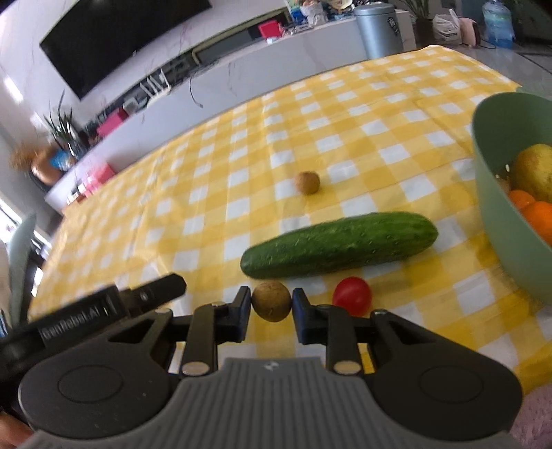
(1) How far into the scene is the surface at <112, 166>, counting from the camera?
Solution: 171.5 cm
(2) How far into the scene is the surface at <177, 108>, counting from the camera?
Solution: 146.5 cm
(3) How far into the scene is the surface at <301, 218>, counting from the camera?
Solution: 24.4 cm
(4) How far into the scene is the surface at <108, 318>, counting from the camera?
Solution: 10.0 cm
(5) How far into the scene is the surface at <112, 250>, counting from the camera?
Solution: 35.8 cm
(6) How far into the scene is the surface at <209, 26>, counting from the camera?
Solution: 126.5 cm
